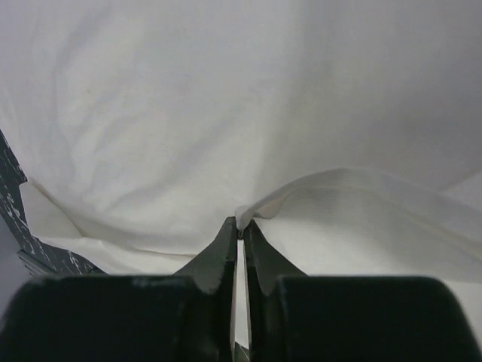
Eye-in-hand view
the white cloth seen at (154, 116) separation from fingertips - 11.0 cm
